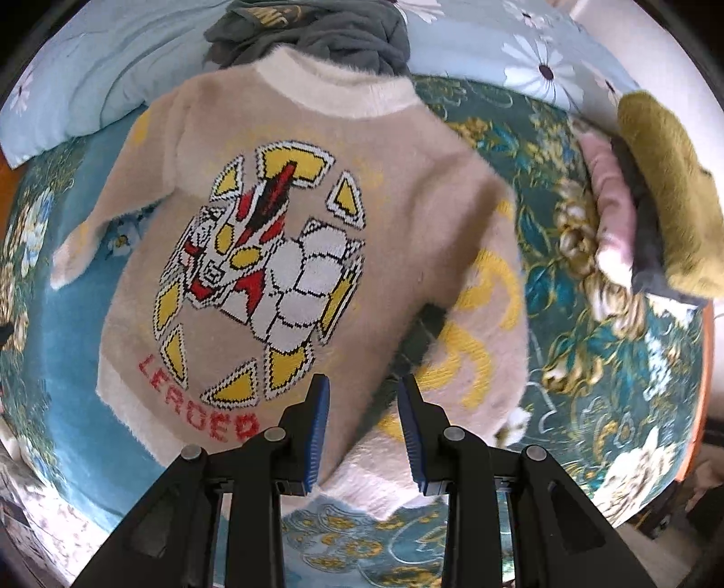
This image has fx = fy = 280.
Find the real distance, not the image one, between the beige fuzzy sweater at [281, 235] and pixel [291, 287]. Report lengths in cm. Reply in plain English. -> 4.8 centimetres
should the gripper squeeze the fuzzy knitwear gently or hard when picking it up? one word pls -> Gently
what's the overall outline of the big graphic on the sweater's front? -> Roughly oval
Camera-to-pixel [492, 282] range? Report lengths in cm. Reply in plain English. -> About 18.5 centimetres from the camera.
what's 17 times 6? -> It's 102
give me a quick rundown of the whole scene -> A fuzzy beige sweater with a graphic on the front is spread out on a teal floral cover, with the gripper's two dark fingers reaching in from the bottom. Folded fabric items in mustard, dark grey and pink are stacked on the right. A dark grey bundle of cloth sits at the top next to pale blue fabric with white daisies.
